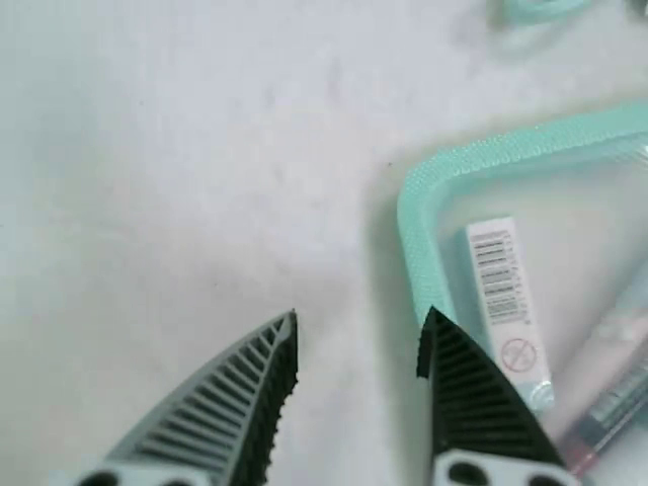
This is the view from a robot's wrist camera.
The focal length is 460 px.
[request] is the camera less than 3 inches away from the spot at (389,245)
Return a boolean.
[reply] False
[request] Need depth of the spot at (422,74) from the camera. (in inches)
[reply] 6.0
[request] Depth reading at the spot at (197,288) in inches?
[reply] 6.4
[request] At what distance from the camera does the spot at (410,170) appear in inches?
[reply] 6.1
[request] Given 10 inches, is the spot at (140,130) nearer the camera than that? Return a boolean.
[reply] True
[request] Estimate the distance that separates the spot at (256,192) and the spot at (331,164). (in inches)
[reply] 1.1
